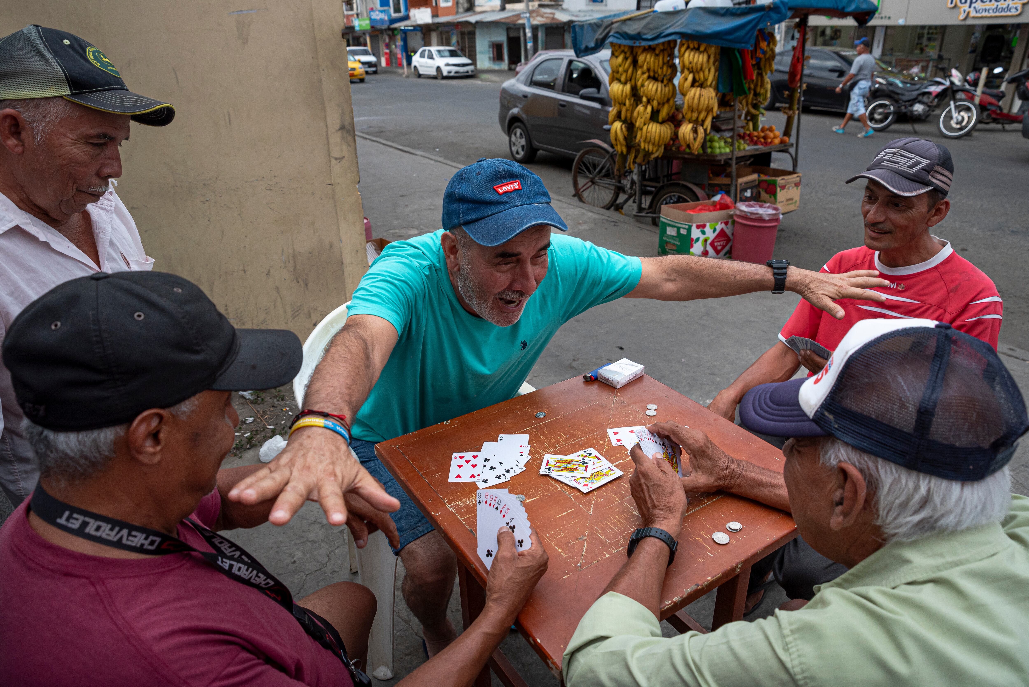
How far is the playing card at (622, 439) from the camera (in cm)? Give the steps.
Opposite edges: (609, 438), (637, 438)
Actual span ≈ 9.7 cm
Span in pixels = 637 - 609 = 28 px
Focal length ≈ 620 px
Depth = focal length · actual span / span in pixels = 620 · 9.7 / 28 = 214.8 cm
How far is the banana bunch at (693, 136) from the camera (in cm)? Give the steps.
Opposite edges: (691, 123), (691, 152)
Actual span ≈ 31.1 cm
Span in pixels = 152 - 123 = 29 px
Depth = focal length · actual span / span in pixels = 620 · 31.1 / 29 = 664.9 cm
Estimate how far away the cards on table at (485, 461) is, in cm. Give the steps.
Opposite edges: (448, 479), (529, 447)
Actual span ≈ 28.1 cm
Span in pixels = √((529 - 448)² + (479 - 447)²) = 87 px
Depth = focal length · actual span / span in pixels = 620 · 28.1 / 87 = 200.3 cm
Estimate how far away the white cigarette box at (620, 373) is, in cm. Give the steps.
Opposite edges: (604, 382), (640, 364)
Actual span ≈ 16.3 cm
Span in pixels = √((640 - 604)² + (382 - 364)²) = 40 px
Depth = focal length · actual span / span in pixels = 620 · 16.3 / 40 = 252.7 cm
